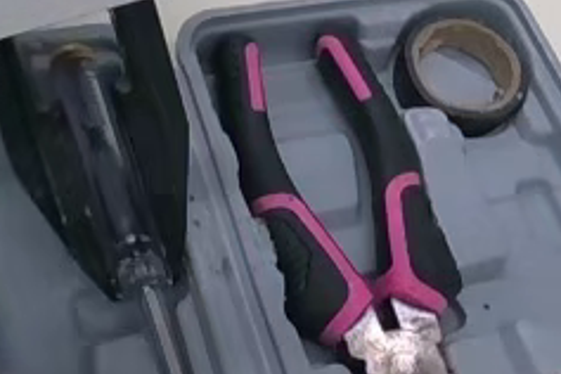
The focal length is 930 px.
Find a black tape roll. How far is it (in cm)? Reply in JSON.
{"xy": [431, 36], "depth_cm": 29.6}
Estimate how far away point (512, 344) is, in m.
0.24
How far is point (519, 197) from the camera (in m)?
0.27
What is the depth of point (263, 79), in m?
0.28
